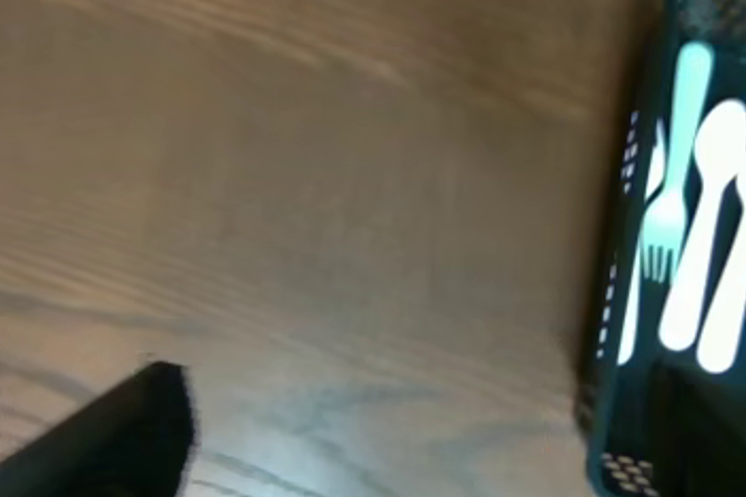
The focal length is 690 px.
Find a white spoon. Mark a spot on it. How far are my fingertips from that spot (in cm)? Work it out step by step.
Where the fingertips would meet: at (402, 400), depth ≈ 9.5 cm
White spoon: at (719, 143), depth ≈ 44.4 cm
Forward = object depth - fingertip depth = 44.4 - 9.5 = 34.9 cm
Right of the fingertips ≈ 20.1 cm
Down from the fingertips ≈ -4.2 cm
Straight-line distance = √(forward² + right² + down²) = √(34.9² + 20.1² + (-4.2)²) = 40.5 cm
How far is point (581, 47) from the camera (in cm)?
46.2
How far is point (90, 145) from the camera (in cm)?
44.2
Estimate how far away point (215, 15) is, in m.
0.459
